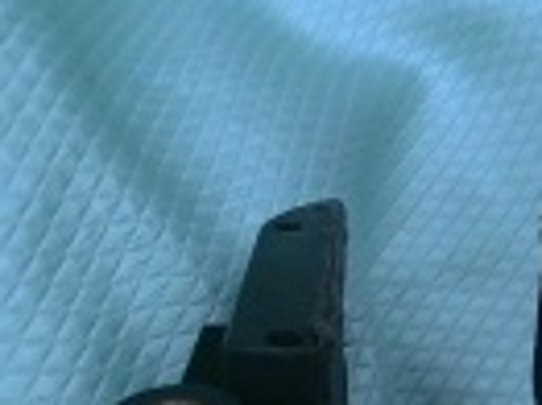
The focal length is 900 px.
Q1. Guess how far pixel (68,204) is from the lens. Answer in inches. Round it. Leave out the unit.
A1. 4

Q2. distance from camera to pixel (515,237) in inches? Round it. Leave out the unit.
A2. 5

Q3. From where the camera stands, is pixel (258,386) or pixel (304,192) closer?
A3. pixel (258,386)

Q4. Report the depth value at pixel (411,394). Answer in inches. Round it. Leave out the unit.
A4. 4

